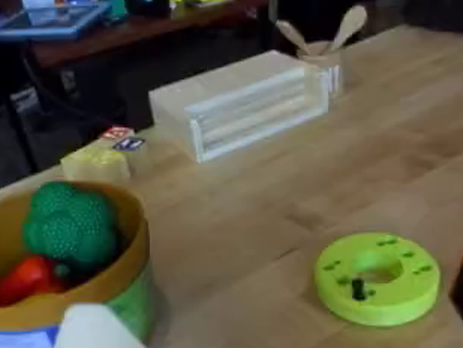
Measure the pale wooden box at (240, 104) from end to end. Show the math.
Real size ≈ 21.0 cm
Opposite edges: (160, 131), (324, 77)
Size in the image = √((324 - 160)² + (131 - 77)²) = 173 px
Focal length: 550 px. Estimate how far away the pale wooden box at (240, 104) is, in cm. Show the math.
Depth = focal length × real size / size in the image = 550 × 21.0 / 173 = 66.8 cm
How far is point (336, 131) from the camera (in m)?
0.642
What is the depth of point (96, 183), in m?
0.406
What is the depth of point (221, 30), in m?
3.982
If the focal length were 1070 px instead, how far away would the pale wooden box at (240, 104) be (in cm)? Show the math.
Depth = focal length × real size / size in the image = 1070 × 21.0 / 173 = 129.9 cm
